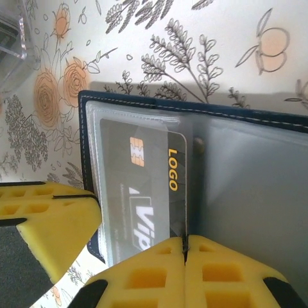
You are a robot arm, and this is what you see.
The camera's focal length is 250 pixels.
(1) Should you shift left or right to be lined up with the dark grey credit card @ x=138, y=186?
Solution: left
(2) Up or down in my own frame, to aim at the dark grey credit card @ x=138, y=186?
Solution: up
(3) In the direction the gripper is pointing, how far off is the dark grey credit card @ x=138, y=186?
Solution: 21 millimeters
